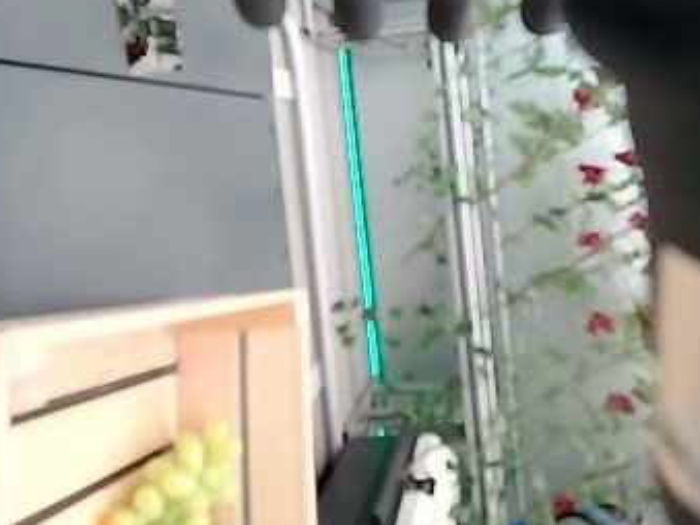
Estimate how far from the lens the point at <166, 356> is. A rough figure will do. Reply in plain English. The distance between the lens and the point at <166, 356> is 0.60 metres.
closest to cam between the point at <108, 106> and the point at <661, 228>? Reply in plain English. Out of the point at <108, 106> and the point at <661, 228>, closest to the camera is the point at <661, 228>.
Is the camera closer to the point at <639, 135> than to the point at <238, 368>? Yes.
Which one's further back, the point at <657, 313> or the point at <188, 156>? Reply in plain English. Of the point at <657, 313> and the point at <188, 156>, the one farther from the camera is the point at <188, 156>.
